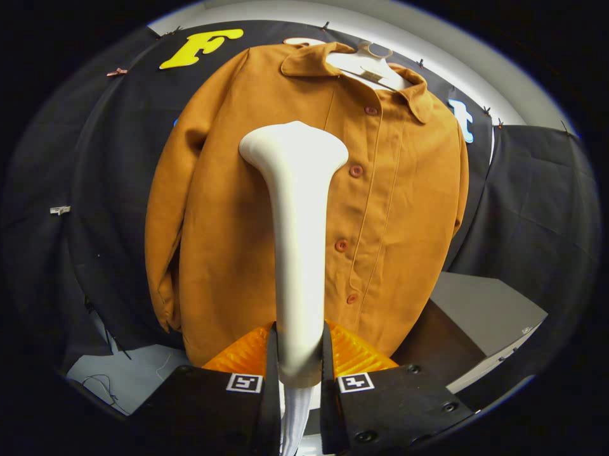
### From where this photo was taken, how far away is the spot at (372, 319)? Tell me briefly.
Estimated at 255 millimetres.

### How far back from the lens is the spot at (464, 155)? Tell me briefly.
Somewhere near 251 millimetres.

### Depth to the spot at (268, 114), please. Tell me briefly.
The spot at (268, 114) sits about 193 millimetres away.

### Tell me how far into the scene the spot at (442, 339) sits, measured from the camera. Tell me briefly.
I'd estimate 199 millimetres.

### Camera distance of the spot at (434, 145)? Tell me briefly.
Around 232 millimetres.

### Estimate the true distance between the spot at (434, 145) and the spot at (214, 245). Tell me briefly.
Straight line: 324 millimetres.

### depth of the spot at (172, 143)
Tell me briefly.
Approximately 176 millimetres.

